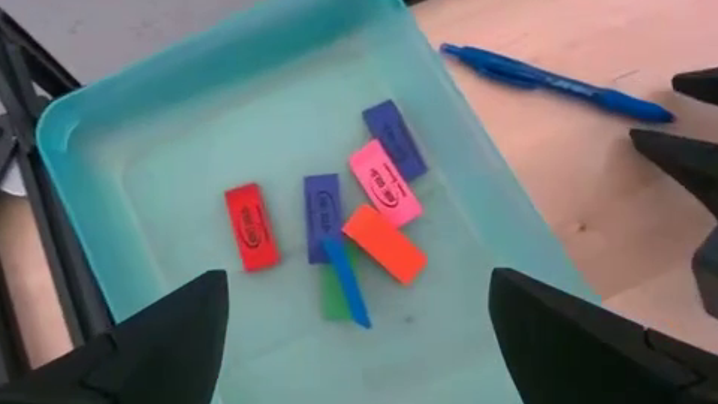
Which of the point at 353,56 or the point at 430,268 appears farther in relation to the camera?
the point at 353,56

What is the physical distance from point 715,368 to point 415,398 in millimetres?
212

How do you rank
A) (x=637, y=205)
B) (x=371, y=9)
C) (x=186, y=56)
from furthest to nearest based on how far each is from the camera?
1. (x=637, y=205)
2. (x=371, y=9)
3. (x=186, y=56)

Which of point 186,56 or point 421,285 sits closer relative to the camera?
point 186,56

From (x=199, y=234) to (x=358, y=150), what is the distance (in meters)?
0.10

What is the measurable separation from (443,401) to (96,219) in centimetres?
21.4

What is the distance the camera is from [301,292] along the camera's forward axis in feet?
0.88

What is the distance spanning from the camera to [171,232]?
273 millimetres

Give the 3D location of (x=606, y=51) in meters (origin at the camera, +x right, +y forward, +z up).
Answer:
(0.151, 0.311, 0.092)

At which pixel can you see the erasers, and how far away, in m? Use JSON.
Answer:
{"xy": [359, 213], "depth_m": 0.263}

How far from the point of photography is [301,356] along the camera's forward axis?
0.26 metres

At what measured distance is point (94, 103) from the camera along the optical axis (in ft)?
0.78

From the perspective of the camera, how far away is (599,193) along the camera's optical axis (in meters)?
0.29

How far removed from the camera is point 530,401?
0.09m

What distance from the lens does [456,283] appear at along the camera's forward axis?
0.28 metres

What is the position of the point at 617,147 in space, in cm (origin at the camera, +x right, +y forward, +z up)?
(15.1, 29.8, 3.2)

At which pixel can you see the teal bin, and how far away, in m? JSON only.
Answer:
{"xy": [121, 132], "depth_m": 0.276}

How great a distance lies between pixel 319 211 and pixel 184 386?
0.625 ft

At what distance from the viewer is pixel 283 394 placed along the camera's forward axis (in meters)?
0.26
